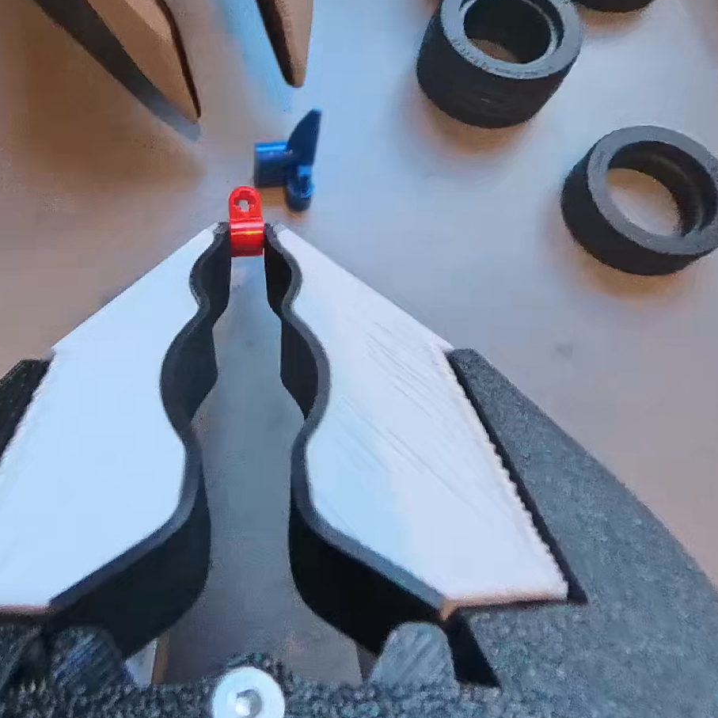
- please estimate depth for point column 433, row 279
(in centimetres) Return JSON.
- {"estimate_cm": 18.5}
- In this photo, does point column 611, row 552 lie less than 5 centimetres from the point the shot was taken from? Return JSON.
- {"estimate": false}
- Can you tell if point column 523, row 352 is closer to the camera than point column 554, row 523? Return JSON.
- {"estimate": false}
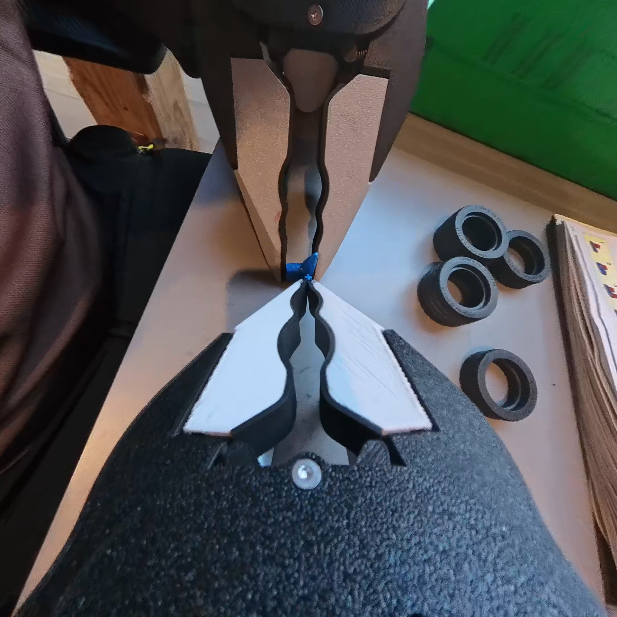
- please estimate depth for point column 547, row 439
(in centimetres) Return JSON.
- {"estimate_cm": 16.8}
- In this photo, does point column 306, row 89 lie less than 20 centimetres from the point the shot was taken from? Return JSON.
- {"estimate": true}
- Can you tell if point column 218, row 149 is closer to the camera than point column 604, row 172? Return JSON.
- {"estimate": true}
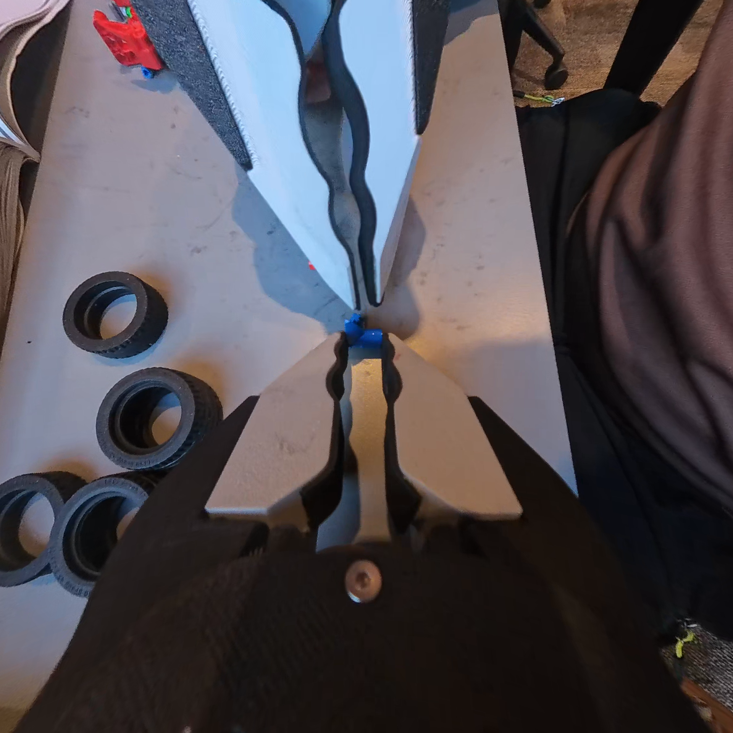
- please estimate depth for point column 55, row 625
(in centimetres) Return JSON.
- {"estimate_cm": 12.9}
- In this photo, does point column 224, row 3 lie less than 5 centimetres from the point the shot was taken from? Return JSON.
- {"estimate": false}
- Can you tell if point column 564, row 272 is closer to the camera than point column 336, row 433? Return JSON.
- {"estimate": false}
